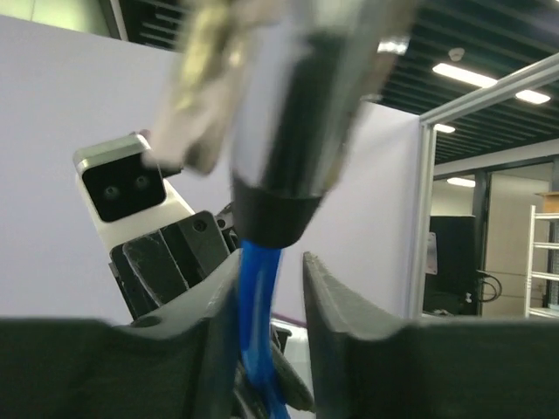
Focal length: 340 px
farther of the point at [345, 328] and the point at [362, 141]: The point at [362, 141]
Euclidean distance the point at [345, 328] to the point at [483, 36]: 334.0 centimetres
camera proximity the point at [140, 323] vs the point at [528, 279]: The point at [140, 323]
the point at [315, 318] distance from the point at [362, 141]: 72.2 centimetres
the point at [140, 323] to the point at [528, 279] dist: 454.8 centimetres
depth reading for the point at [315, 318]: 8.7 centimetres
viewer distance to the point at [483, 36]: 264.1 centimetres
